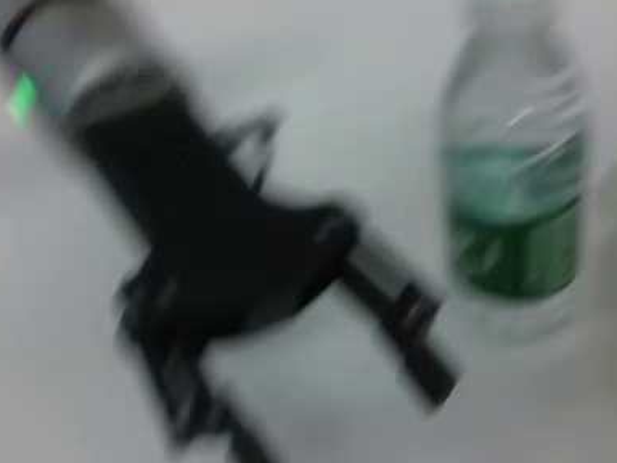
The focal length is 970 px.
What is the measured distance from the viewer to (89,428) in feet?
1.42

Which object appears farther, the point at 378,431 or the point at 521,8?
the point at 378,431

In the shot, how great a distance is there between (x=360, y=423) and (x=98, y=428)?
117 mm

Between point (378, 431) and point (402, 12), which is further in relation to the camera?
point (402, 12)

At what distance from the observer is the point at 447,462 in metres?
0.40

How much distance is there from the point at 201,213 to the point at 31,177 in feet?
0.91

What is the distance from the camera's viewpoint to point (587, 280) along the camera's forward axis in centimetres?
46.3

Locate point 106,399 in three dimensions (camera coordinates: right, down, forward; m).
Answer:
(-0.092, 0.077, 0.443)

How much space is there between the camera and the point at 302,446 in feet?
1.36

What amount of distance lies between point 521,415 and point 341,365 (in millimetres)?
82

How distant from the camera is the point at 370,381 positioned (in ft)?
1.43

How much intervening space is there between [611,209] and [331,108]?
0.579 ft

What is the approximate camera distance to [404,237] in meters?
0.50

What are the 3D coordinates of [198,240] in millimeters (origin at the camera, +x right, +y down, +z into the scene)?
(-36, 3, 317)

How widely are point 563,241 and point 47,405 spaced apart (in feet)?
0.79

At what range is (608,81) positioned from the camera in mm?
570

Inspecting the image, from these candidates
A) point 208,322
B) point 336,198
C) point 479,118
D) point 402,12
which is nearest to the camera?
point 208,322

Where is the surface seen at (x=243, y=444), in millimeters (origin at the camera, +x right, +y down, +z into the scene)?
(-21, 67, 307)

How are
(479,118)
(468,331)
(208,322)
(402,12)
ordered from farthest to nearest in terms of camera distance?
1. (402,12)
2. (468,331)
3. (479,118)
4. (208,322)

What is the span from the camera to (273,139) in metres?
0.57

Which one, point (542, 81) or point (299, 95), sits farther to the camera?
point (299, 95)

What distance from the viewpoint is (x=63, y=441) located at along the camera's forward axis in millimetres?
429

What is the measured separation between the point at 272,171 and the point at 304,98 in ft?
0.22
